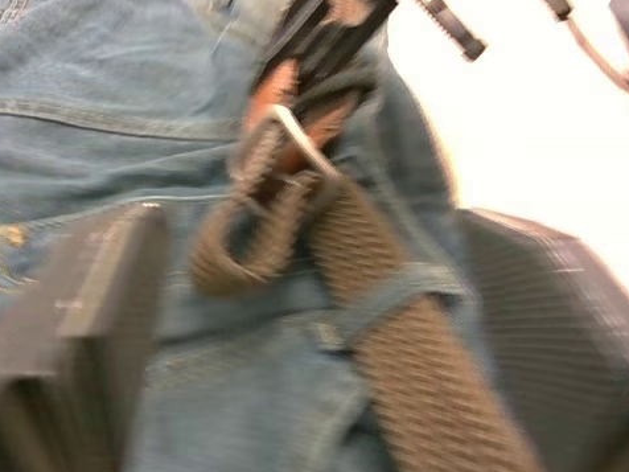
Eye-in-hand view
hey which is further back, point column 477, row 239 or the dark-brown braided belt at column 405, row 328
the dark-brown braided belt at column 405, row 328
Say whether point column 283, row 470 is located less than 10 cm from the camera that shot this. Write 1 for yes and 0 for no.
0
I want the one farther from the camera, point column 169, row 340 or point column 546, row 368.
point column 169, row 340
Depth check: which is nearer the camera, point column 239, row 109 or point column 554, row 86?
point column 239, row 109
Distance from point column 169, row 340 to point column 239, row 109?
13.8 cm
